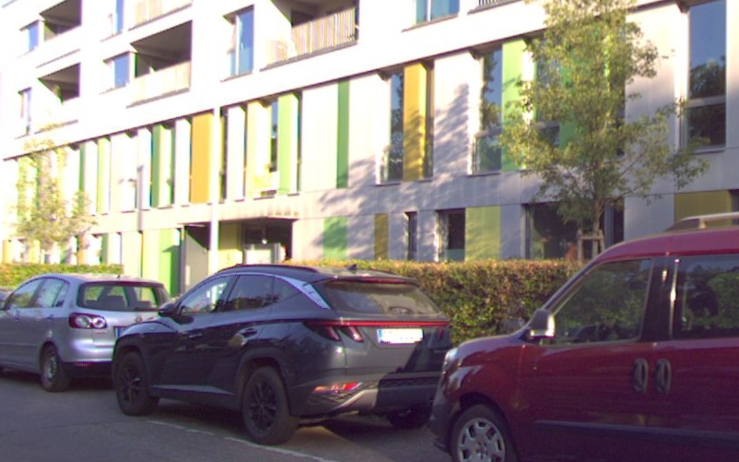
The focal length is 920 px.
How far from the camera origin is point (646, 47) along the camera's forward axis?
48.6 feet

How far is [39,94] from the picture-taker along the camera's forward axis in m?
44.9

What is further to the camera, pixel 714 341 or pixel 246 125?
pixel 246 125

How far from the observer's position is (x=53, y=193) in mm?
35753

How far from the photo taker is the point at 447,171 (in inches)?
887

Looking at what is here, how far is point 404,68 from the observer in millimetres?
23987

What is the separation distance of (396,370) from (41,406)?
13.5ft

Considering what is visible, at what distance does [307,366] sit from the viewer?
8.30 m

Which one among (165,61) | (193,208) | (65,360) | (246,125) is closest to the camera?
(65,360)

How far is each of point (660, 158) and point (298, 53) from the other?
15.3 m

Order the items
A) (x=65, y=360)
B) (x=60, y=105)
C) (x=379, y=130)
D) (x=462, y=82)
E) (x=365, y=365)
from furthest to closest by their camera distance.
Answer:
(x=60, y=105) → (x=379, y=130) → (x=462, y=82) → (x=65, y=360) → (x=365, y=365)

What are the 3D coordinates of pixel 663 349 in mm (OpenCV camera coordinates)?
(1686, 660, 5078)

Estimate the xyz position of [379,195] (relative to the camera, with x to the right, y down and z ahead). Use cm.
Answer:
(31, -92, 2466)

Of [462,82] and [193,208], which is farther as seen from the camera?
[193,208]

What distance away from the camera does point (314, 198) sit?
2702cm

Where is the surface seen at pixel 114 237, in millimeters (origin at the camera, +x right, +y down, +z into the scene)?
(-9451, 257, 37868)

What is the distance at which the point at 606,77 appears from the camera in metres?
15.6

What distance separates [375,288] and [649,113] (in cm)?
841

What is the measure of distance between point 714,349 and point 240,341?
507 centimetres

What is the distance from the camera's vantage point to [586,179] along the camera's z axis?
15775 mm

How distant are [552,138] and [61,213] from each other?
30.5 meters

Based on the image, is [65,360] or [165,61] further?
[165,61]

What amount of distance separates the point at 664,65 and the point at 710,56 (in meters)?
2.28
